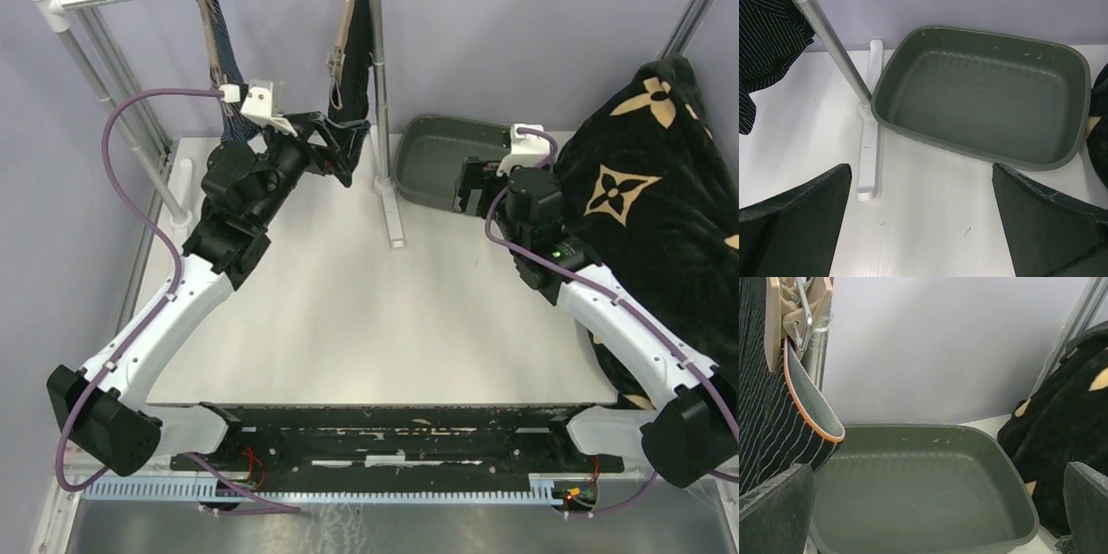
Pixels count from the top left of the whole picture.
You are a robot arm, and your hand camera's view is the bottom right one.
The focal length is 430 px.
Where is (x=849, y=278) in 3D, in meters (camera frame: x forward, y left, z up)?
(0.561, 0.095, 0.177)

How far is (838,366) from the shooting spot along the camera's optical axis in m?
0.645

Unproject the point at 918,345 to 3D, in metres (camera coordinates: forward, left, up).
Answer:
(0.698, 0.008, 0.114)

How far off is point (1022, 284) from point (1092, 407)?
0.800 feet

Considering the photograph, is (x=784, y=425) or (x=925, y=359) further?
(x=925, y=359)

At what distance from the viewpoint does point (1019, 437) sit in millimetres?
766

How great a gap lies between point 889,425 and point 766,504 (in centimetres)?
62.6

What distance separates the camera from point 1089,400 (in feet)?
2.161

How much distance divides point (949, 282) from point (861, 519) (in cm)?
37.9

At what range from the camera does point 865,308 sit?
0.602m

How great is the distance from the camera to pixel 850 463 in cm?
72.4

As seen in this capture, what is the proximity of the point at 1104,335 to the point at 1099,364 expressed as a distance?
68mm

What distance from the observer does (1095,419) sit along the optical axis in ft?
2.112

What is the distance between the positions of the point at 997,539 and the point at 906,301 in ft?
1.298

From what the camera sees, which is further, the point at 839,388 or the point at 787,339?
the point at 839,388

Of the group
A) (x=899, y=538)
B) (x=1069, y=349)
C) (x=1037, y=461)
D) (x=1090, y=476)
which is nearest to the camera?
(x=1090, y=476)

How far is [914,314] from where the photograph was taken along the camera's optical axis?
653 mm

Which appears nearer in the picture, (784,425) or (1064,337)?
(784,425)

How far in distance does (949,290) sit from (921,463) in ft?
0.992

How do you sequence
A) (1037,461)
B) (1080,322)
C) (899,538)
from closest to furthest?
(899,538), (1037,461), (1080,322)

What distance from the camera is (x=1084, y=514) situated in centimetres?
12.5

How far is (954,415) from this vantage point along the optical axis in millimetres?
880

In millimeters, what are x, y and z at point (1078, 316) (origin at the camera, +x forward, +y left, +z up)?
(839, -310, 196)
